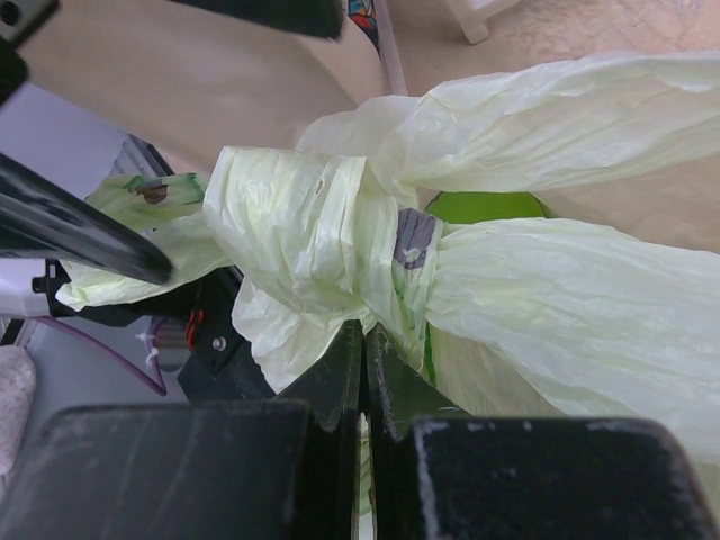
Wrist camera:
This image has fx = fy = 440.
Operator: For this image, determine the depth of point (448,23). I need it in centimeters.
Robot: 34.7
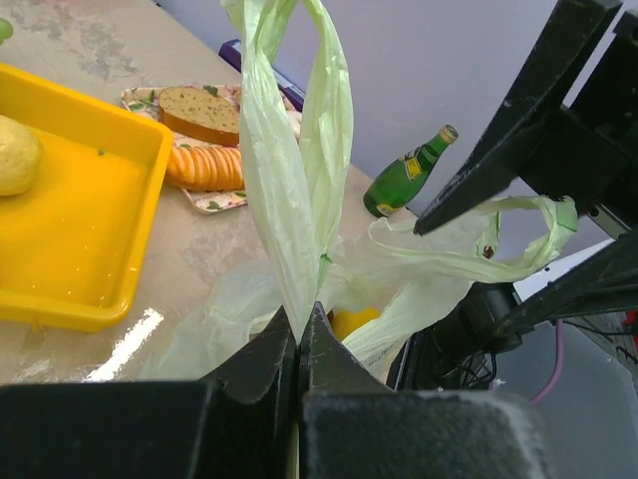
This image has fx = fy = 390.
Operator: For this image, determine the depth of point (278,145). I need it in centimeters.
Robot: 8.8
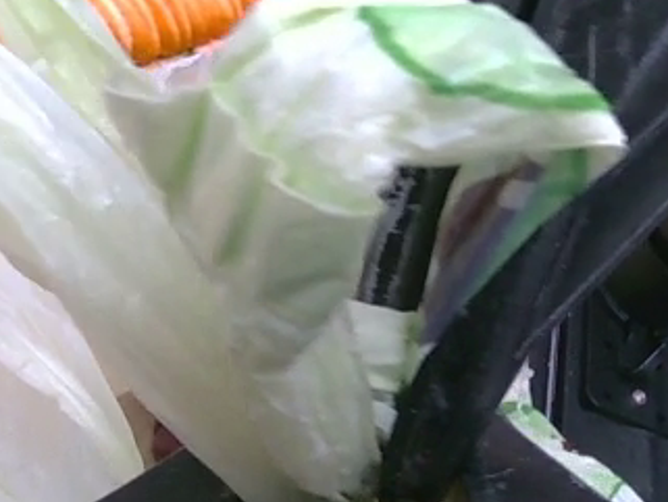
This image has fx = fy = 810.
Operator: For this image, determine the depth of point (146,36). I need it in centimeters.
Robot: 50.7
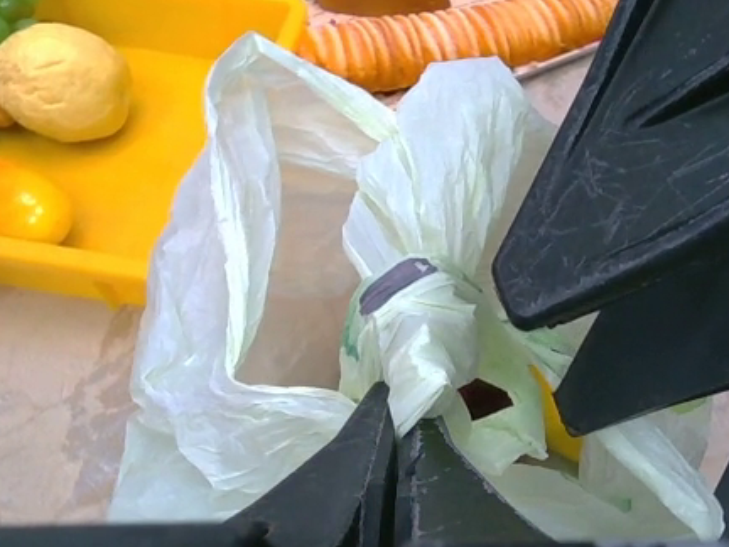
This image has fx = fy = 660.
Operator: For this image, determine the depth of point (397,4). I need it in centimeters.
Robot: 54.0
